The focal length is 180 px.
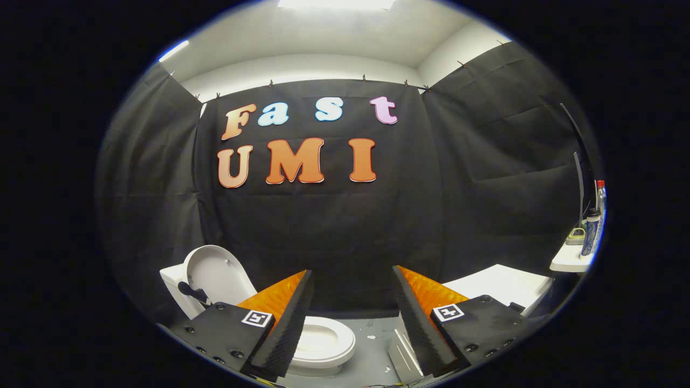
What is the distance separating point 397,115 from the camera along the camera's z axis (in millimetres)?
1219

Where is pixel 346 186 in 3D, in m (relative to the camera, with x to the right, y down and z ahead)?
(-0.030, -0.115, 1.170)

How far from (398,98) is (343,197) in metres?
1.078

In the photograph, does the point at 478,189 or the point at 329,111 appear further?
the point at 329,111

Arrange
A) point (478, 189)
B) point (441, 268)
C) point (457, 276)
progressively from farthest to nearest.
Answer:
point (441, 268), point (457, 276), point (478, 189)

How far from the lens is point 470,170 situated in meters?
0.957

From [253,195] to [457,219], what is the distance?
4.812 feet

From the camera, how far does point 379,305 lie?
3.816 ft

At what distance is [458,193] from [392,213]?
50.3cm

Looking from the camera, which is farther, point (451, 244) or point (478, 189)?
point (451, 244)

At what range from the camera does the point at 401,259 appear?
117.6 cm

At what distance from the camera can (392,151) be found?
119.9cm

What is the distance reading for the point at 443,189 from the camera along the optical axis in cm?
119.4

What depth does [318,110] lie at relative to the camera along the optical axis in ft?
3.876

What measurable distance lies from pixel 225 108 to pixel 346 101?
3.882 feet

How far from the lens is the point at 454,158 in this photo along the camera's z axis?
106.9cm

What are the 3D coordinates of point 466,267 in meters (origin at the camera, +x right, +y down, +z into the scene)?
(0.824, 0.538, 0.976)
